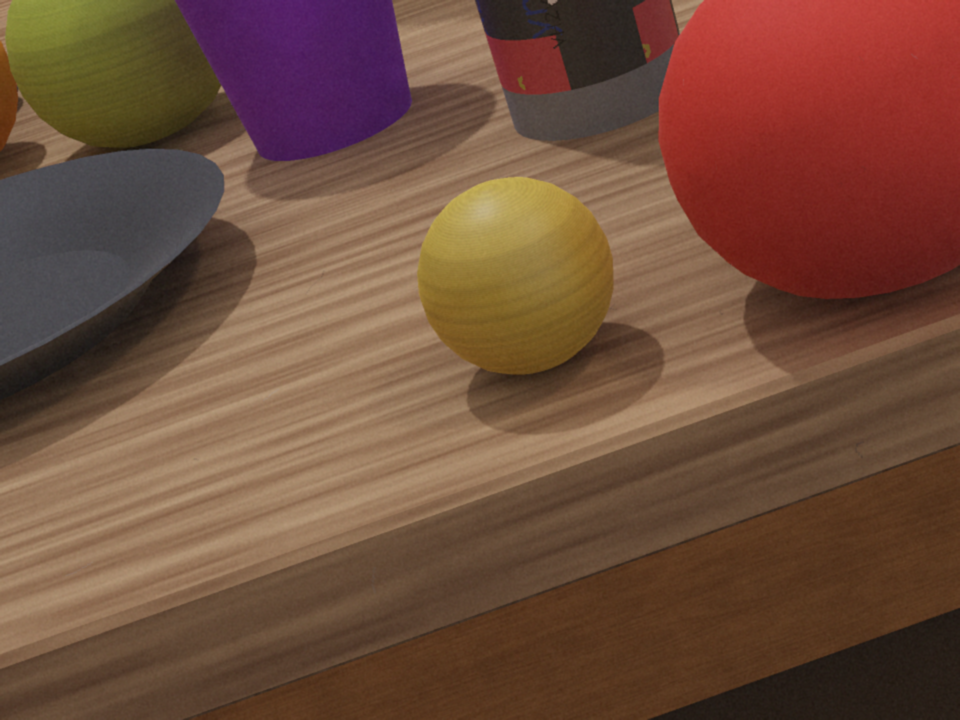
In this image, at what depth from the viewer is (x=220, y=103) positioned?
2.056ft

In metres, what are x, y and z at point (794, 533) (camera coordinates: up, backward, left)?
(-0.143, -1.346, -0.260)

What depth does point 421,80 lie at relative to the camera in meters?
0.575

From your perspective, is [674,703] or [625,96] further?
[674,703]

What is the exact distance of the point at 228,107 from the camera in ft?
2.029

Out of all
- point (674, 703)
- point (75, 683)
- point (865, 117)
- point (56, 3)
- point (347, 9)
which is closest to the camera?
point (865, 117)

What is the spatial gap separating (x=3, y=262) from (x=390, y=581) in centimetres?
24.6

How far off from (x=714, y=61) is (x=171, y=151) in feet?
0.801

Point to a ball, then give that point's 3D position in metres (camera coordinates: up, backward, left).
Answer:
[515,275], at (0.017, -0.334, -0.007)

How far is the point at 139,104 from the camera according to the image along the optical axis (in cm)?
57.3

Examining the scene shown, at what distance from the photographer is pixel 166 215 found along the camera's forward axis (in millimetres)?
491

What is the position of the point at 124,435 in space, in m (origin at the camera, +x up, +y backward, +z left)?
(-0.018, -0.395, 0.086)

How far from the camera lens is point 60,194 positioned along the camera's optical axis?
531mm

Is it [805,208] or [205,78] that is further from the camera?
[205,78]

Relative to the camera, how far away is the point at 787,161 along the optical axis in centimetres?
30.8

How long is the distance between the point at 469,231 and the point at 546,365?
0.112ft

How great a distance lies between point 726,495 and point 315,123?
0.244 meters

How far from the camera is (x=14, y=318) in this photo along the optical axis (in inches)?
18.77
